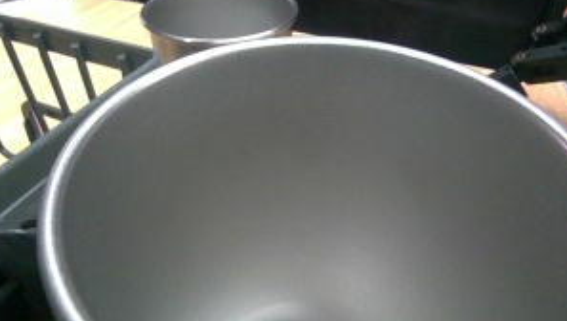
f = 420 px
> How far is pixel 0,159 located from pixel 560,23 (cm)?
33.8 cm.
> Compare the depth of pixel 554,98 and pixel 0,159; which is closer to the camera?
Pixel 0,159.
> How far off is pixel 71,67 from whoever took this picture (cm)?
32.9 cm.
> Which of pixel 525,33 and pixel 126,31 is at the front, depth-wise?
Pixel 126,31.
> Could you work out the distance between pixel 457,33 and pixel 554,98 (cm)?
83.9 cm.
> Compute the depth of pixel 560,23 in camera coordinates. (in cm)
23.8 cm.
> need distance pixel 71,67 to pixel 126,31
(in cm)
7.3 cm.
